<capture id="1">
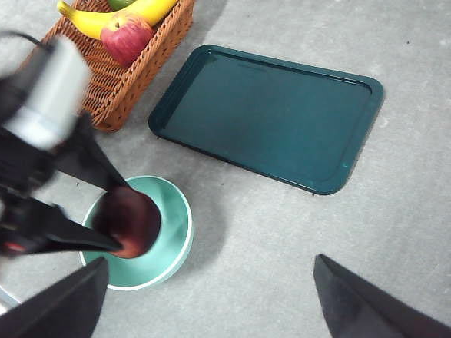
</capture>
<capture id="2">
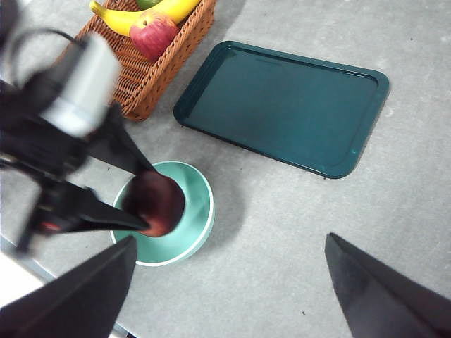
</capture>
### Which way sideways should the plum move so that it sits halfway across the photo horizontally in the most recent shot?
right

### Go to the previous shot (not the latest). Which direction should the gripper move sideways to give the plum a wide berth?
right

